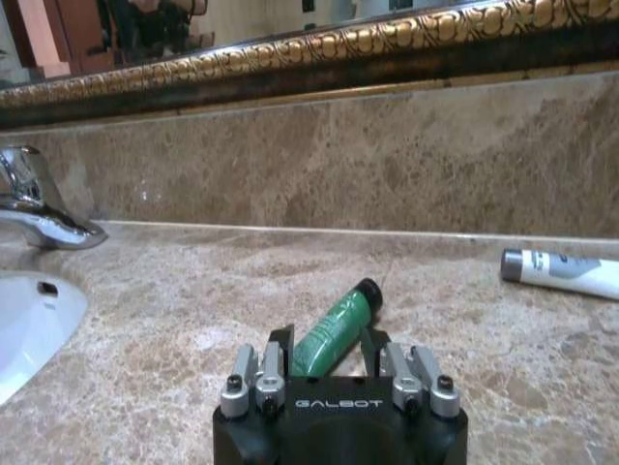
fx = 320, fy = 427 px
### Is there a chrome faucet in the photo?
Yes, on the left.

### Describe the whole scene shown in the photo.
A black and silver robotic gripper reaches over a brown, marbled bathroom counter, with a green tube lying between its fingers. A white tube with a dark cap lies to the right, and a chrome faucet and part of a white sink are on the left. Along the top is a mirror with an ornate gold and dark frame.

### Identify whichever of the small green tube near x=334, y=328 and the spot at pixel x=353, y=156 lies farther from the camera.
The spot at pixel x=353, y=156.

